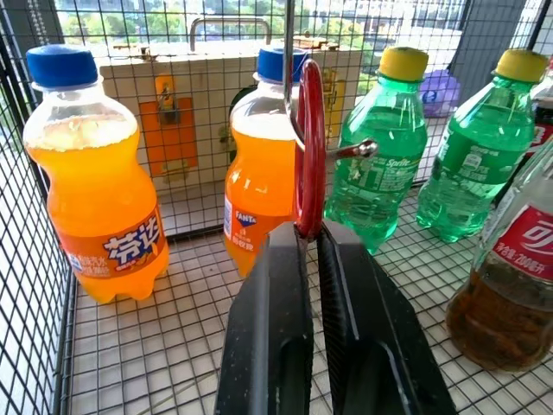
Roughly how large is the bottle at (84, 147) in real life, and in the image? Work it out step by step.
Physical size ≈ 17.1 cm
Edge pixels: (48, 45), (139, 298)
Apparent size = √((139 − 48)² + (298 − 45)²) = 269 px
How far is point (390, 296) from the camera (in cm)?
6.7
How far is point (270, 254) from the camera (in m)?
0.076
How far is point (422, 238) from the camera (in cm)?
33.7
